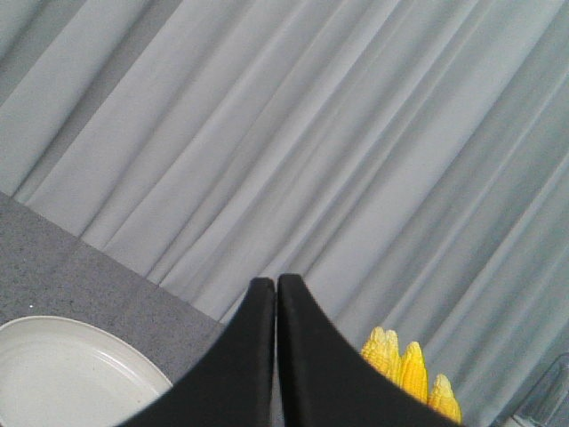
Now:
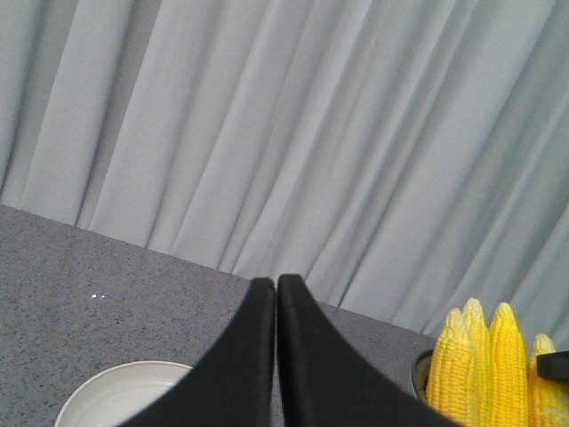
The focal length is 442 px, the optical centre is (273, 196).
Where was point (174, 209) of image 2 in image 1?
[120, 207]
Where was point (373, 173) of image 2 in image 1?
[315, 218]
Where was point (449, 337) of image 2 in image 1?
[372, 348]
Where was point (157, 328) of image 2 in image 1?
[84, 306]
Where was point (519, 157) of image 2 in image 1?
[435, 237]
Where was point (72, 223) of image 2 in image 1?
[9, 194]
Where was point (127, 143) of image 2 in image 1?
[96, 130]
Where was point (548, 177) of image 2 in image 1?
[454, 261]
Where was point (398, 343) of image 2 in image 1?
hidden
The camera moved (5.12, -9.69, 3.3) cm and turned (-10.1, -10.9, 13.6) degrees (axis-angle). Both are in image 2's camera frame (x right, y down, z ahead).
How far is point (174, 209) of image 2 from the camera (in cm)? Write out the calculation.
Match in image 1: (120, 207)
Lens distortion: small
Corrected for the turn = (120, 207) rotated by (10.1, 10.9, -13.6) degrees = (206, 155)
Disparity in y = 155 - 209 = -54 px
Pixels from centre = 155 - 196 = -41 px
Depth = (focal length * move down - pixels from centre * move ahead) / disparity = (442 * (-9.69) - (-41) * 3.3) / (-54) = (-4282.98 - (-135.3)) / (-54) = -4147.68 / (-54) = 76.8 cm
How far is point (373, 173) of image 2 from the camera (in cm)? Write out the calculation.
Match in image 1: (315, 218)
Lens distortion: small
Corrected for the turn = (315, 218) rotated by (10.1, 10.9, -13.6) degrees = (397, 118)
Disparity in y = 118 - 173 = -55 px
Pixels from centre = 118 - 196 = -78 px
Depth = (focal length * move down - pixels from centre * move ahead) / disparity = (442 * (-9.69) - (-78) * 3.3) / (-55) = (-4282.98 - (-257.4)) / (-55) = -4025.58 / (-55) = 73.2 cm
